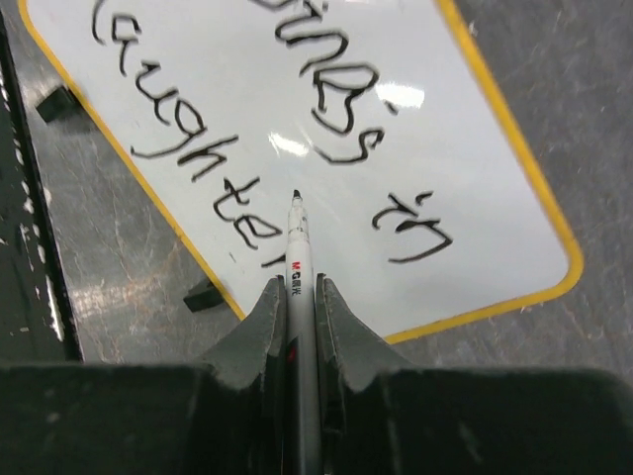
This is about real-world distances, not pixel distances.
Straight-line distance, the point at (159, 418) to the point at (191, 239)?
Just about 26.5 centimetres.
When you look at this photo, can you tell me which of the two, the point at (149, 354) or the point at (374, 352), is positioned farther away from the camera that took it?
The point at (149, 354).
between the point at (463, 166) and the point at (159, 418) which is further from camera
the point at (463, 166)
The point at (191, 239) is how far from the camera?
I'd estimate 28.9 centimetres.
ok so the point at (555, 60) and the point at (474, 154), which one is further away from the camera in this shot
Looks like the point at (555, 60).
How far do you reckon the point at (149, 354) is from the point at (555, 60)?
~42.6 centimetres
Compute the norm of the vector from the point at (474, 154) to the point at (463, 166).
roughly 0.7 centimetres
